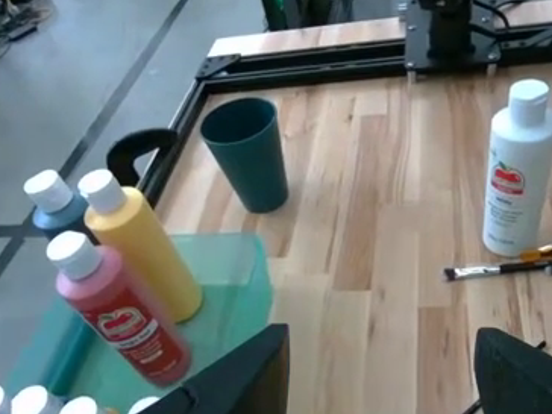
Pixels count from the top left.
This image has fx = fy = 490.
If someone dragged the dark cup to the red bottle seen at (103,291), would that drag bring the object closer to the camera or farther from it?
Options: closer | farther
closer
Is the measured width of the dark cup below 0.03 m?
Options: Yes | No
No
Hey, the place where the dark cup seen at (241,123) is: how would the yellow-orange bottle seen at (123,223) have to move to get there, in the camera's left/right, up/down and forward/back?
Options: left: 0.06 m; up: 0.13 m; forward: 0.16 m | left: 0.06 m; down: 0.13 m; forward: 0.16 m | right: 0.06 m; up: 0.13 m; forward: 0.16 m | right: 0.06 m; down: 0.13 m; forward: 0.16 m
right: 0.06 m; up: 0.13 m; forward: 0.16 m
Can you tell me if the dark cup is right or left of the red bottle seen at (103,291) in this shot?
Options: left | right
right
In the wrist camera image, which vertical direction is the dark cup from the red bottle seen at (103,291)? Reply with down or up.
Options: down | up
up
